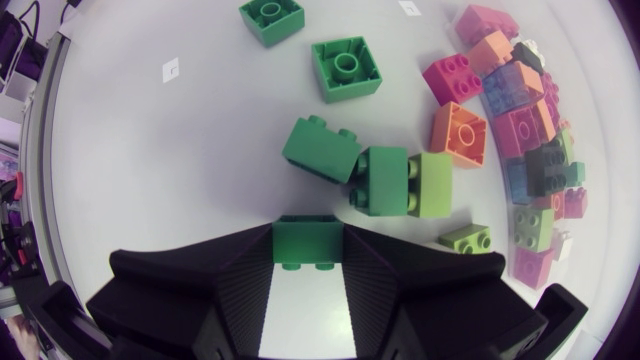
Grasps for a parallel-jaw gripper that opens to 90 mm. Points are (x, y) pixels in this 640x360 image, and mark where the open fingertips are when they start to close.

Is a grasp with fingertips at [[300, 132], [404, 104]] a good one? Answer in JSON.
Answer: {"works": false, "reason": "slips"}

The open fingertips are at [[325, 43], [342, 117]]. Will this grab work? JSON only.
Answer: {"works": true}

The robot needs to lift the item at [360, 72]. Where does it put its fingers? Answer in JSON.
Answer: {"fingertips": [[299, 85], [382, 68]]}

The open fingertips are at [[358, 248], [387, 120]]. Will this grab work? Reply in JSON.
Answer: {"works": true}

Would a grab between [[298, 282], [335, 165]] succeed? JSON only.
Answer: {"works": false, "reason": "finger_hits_object"}

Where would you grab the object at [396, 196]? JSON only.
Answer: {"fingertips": [[351, 231], [375, 131]]}

